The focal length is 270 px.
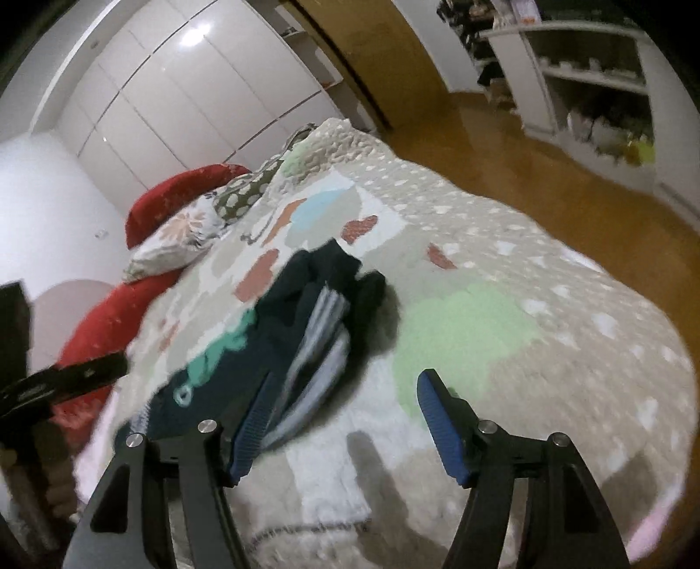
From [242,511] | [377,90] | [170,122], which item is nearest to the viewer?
[242,511]

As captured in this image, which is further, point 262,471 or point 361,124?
point 361,124

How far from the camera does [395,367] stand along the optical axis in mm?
157

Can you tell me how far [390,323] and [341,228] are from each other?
0.161m

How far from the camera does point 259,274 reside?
36.5cm

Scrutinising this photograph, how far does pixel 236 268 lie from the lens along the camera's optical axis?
0.444 metres

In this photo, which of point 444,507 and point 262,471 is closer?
point 444,507

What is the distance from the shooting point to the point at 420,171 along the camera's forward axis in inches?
12.52

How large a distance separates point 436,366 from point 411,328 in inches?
1.46

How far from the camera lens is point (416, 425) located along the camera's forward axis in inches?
5.05

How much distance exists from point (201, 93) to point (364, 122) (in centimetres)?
156.9

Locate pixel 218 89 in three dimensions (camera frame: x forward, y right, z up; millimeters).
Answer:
(1406, -981, 1626)

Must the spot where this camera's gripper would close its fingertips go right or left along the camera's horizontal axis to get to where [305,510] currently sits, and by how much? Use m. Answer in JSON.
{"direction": "left", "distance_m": 0.026}

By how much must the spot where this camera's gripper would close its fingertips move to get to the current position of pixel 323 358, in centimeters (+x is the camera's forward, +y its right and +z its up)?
(3.0, -1.4, 0.2)

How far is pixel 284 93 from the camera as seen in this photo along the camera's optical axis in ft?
5.097

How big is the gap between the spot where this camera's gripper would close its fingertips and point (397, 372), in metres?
0.039

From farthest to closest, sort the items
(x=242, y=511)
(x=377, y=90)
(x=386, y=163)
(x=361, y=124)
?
(x=361, y=124)
(x=377, y=90)
(x=386, y=163)
(x=242, y=511)

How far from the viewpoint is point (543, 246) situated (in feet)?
0.506

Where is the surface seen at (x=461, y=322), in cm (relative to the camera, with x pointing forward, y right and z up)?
(14.9, 6.9, -1.3)

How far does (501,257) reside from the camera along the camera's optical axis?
167 millimetres

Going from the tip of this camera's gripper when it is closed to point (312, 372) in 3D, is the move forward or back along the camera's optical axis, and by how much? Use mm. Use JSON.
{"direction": "forward", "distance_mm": 30}

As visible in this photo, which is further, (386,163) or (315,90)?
(315,90)

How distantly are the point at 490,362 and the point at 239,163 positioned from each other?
2279mm

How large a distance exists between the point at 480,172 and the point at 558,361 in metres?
1.371

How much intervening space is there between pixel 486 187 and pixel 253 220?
3.414 feet

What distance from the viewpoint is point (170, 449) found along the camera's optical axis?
0.060 metres

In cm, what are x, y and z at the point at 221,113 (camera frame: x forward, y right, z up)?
(154.4, -96.8, 146.1)
